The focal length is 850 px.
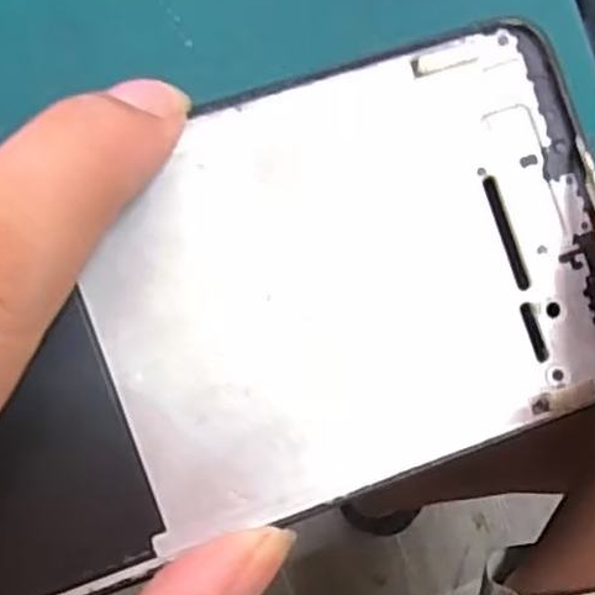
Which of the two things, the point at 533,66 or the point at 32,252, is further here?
the point at 533,66

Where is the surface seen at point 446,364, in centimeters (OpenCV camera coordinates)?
(2.8, 1.3, 15.7)

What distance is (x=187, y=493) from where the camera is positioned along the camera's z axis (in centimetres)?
14.4

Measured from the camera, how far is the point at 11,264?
11.1 cm

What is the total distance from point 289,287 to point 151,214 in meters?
0.027

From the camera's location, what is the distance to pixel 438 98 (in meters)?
0.164

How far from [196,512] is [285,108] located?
0.242 ft

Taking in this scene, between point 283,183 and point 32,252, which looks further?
point 283,183

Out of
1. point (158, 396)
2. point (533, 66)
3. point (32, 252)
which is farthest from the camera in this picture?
point (533, 66)

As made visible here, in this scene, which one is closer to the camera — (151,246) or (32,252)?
(32,252)

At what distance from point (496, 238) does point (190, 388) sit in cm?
6.4

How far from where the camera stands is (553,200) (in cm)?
16.5

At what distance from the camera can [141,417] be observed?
144 millimetres

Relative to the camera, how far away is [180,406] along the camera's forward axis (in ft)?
0.477

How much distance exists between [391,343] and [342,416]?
1.7 centimetres

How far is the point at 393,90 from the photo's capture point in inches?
6.40

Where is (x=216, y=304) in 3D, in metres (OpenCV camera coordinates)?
(-0.014, 0.002, 0.149)

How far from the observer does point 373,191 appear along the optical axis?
0.525ft

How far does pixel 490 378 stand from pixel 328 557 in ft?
2.476

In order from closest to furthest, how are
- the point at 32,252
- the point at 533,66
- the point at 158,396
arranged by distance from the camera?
the point at 32,252 < the point at 158,396 < the point at 533,66

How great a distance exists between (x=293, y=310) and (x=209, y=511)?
39 mm

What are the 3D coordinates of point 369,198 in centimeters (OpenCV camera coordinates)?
(1.3, -1.7, 16.0)

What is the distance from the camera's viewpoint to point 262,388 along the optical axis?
0.149m
